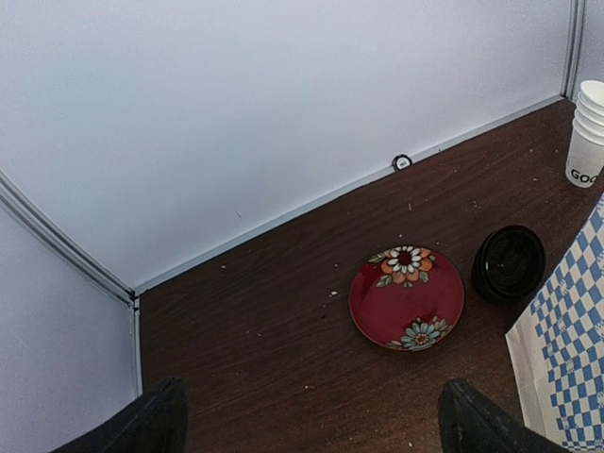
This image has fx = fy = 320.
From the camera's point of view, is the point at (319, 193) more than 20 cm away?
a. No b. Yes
b. Yes
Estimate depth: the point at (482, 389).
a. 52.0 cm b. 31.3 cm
b. 31.3 cm
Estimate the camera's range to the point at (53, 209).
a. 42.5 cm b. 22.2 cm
a. 42.5 cm
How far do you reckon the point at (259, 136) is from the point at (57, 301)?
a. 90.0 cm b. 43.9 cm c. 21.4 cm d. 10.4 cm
b. 43.9 cm
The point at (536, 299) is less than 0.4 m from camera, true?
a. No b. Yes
b. Yes
